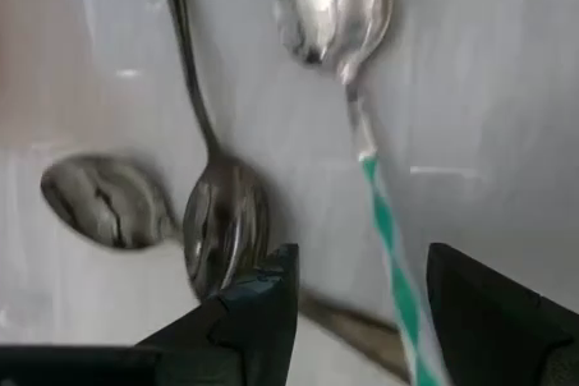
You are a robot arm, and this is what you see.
| the teal-striped handle @ <385, 222> sideways distance from gripper | 9 mm right |
| jaw tips to the teal-striped handle @ <385, 222> forward along the gripper's pointing direction | 21 mm |
